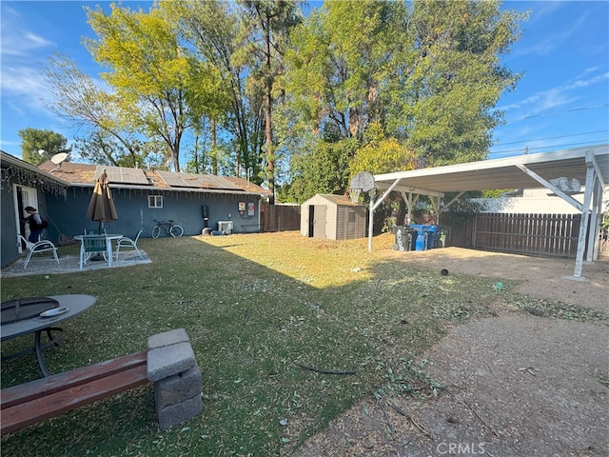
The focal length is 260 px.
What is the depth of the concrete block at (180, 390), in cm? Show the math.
Endpoints: (154, 398), (201, 378)
Real size ≈ 34.6 cm
Size in the image = √((201 - 154)² + (398 - 378)²) = 51 px
Depth = focal length × real size / size in the image = 260 × 34.6 / 51 = 176.4 cm
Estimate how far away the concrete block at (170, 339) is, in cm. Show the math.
Endpoints: (147, 343), (187, 334)
Real size ≈ 33.0 cm
Size in the image = √((187 - 147)² + (343 - 334)²) = 41 px
Depth = focal length × real size / size in the image = 260 × 33.0 / 41 = 209.3 cm
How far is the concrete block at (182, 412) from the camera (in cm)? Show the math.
Endpoints: (158, 421), (202, 405)
Real size ≈ 32.1 cm
Size in the image = √((202 - 158)² + (421 - 405)²) = 47 px
Depth = focal length × real size / size in the image = 260 × 32.1 / 47 = 177.6 cm
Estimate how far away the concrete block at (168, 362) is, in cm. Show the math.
Endpoints: (146, 368), (194, 354)
Real size ≈ 34.0 cm
Size in the image = √((194 - 146)² + (368 - 354)²) = 50 px
Depth = focal length × real size / size in the image = 260 × 34.0 / 50 = 176.8 cm
